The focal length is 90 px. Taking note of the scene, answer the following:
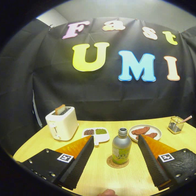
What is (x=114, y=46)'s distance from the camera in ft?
2.183

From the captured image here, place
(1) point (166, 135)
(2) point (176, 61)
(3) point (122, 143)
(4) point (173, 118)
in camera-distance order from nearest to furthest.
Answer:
(3) point (122, 143) → (1) point (166, 135) → (4) point (173, 118) → (2) point (176, 61)

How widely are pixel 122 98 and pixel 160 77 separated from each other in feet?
1.412

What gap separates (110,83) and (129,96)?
20.3 cm

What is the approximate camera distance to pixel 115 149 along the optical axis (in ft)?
0.706

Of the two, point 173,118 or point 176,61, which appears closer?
point 173,118

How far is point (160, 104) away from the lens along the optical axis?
691mm

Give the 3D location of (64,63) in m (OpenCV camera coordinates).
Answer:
(-0.313, -0.350, 0.705)

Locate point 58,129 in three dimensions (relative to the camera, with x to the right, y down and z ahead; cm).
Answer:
(-20.5, 17.3, 39.2)

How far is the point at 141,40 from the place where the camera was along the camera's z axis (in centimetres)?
62.7

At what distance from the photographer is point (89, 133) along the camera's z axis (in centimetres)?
51.5

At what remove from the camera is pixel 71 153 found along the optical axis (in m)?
0.083

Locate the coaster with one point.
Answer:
(110,162)

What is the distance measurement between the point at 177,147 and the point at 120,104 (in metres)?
0.567

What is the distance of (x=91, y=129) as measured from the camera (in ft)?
1.835

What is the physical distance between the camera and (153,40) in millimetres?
608

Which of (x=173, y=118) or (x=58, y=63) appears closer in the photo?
(x=173, y=118)

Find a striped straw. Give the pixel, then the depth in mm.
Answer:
(186, 119), 307 mm

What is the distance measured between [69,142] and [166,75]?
100.4 cm
